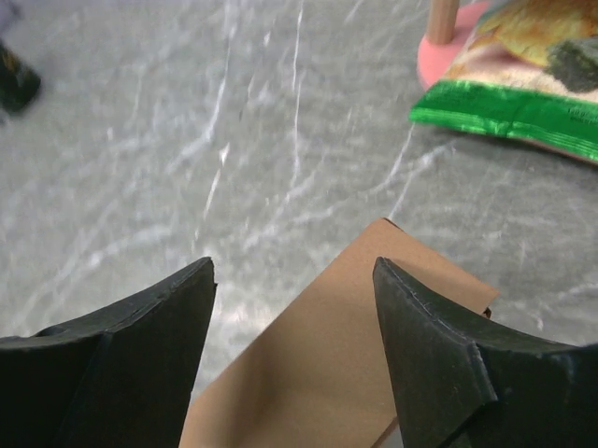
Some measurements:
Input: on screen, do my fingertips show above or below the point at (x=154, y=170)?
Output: below
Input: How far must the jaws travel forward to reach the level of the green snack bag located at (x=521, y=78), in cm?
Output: 20.4 centimetres
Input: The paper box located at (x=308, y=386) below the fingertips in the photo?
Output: yes
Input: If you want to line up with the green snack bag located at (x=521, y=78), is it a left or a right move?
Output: right
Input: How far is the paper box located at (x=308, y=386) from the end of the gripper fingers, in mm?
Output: 47 millimetres
